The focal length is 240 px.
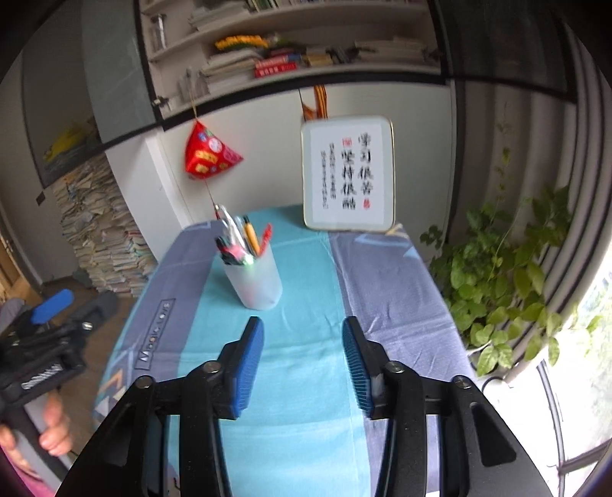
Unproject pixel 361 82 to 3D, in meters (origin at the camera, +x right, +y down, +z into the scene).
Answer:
(0.177, -0.554, 0.560)

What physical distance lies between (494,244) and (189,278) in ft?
2.224

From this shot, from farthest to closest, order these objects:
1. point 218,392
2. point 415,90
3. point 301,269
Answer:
point 415,90, point 301,269, point 218,392

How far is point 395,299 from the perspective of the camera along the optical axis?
0.328m

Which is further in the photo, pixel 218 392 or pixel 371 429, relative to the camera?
pixel 371 429

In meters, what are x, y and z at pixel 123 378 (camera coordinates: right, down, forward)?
(-0.304, 0.197, 0.272)

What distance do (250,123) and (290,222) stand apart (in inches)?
15.27

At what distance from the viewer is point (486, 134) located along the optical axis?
0.514 meters

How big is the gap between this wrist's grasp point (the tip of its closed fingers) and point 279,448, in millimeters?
179

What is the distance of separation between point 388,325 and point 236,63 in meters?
0.854

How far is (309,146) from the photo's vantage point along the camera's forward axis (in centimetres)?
45.5

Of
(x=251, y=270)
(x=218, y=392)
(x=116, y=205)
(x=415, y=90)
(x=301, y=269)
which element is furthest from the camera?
(x=116, y=205)

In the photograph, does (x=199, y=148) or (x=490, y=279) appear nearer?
(x=490, y=279)

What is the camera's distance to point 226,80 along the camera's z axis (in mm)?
588

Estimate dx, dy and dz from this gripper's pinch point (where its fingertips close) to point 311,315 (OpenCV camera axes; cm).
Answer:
(1.0, 4.2, 20.5)

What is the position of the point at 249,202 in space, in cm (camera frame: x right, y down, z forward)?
(-20.1, -21.3, 82.7)

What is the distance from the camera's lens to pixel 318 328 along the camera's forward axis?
1.030ft

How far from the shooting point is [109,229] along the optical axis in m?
0.942

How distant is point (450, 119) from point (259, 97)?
64.6 cm

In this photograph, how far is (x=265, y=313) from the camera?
1.157 ft

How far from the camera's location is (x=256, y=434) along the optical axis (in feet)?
0.688

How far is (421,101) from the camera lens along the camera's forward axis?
1.865ft

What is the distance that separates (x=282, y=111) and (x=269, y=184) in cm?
26.0

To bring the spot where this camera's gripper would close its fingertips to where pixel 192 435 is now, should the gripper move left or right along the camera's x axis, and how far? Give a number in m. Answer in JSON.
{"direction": "left", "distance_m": 0.030}

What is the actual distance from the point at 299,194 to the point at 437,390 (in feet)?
2.618

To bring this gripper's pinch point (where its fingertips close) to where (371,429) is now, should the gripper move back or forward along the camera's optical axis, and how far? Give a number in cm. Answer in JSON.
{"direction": "forward", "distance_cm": 6.7}

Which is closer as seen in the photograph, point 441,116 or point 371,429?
point 371,429
